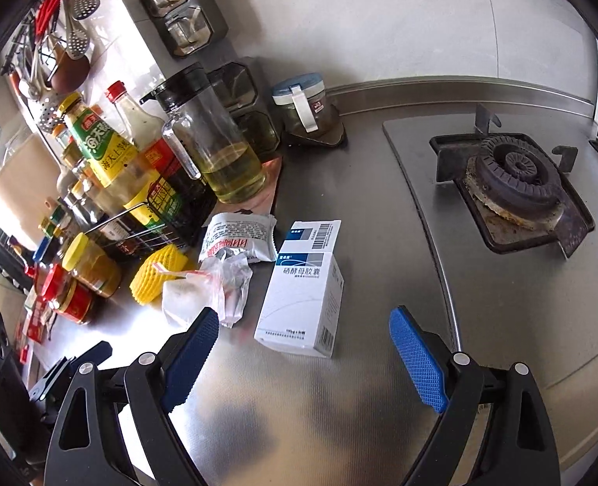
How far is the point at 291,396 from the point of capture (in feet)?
0.52

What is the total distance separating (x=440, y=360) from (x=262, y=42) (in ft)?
1.59

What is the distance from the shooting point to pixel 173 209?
11.32 inches

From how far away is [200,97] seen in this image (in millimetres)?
214

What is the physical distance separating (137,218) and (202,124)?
157mm

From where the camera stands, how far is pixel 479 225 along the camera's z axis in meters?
0.18

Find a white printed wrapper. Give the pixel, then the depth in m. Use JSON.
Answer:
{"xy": [240, 238], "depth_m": 0.225}

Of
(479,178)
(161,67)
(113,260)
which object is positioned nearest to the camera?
(479,178)

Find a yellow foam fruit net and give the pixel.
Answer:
(158, 277)

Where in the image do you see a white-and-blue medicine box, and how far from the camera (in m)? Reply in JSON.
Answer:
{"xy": [303, 298], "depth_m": 0.159}

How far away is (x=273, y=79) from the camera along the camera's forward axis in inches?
14.82

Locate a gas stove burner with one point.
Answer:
(517, 185)

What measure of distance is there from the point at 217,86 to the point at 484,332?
0.43 m

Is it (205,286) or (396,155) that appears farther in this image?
(396,155)

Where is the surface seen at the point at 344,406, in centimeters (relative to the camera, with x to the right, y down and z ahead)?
(3.3, 11.8, 14.3)

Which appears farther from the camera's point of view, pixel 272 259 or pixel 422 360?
pixel 272 259

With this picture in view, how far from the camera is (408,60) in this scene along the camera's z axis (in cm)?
31.4

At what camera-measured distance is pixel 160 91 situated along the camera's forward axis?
7.64 inches

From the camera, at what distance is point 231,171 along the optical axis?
288 millimetres

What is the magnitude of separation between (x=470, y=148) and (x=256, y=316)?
0.880ft

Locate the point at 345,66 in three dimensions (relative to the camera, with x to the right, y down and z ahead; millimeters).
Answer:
(83, -324, 346)

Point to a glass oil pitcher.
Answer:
(217, 146)
